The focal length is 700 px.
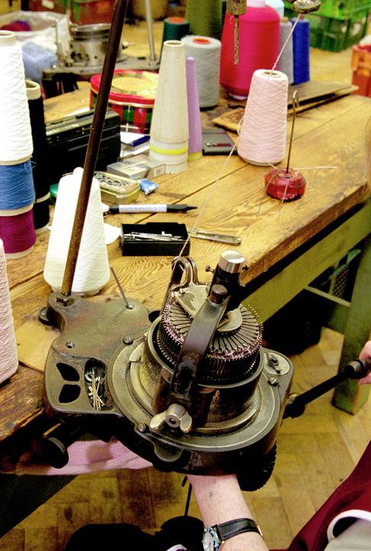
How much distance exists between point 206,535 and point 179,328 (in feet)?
0.91

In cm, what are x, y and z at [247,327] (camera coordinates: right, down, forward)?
(9, 7, 97)

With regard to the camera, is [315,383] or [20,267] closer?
[20,267]

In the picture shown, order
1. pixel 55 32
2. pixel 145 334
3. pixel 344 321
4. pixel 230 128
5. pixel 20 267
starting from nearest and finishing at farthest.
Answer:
pixel 145 334 → pixel 20 267 → pixel 230 128 → pixel 344 321 → pixel 55 32

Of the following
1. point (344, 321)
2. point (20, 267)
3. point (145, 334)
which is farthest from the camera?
point (344, 321)

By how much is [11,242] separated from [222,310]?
1.98 feet

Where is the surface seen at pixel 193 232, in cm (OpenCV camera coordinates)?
(2, -9, 147)

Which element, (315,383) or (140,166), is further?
(315,383)

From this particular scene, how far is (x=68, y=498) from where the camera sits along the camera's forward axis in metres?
1.99

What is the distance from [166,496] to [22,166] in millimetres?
1130

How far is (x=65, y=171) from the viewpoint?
156 centimetres

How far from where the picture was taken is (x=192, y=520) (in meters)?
1.21

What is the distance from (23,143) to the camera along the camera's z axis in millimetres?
1245

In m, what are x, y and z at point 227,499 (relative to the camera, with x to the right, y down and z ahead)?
(0.06, 0.30, 0.96)

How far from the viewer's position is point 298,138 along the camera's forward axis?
1979 millimetres

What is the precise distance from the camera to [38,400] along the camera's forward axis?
1043mm

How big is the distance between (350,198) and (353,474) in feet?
3.03

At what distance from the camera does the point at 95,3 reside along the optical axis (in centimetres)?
435

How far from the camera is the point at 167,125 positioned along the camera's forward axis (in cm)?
166

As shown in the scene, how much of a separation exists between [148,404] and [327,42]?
16.8ft

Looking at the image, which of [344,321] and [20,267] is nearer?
[20,267]

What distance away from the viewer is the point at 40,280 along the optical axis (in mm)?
1304

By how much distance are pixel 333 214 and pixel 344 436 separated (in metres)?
0.90
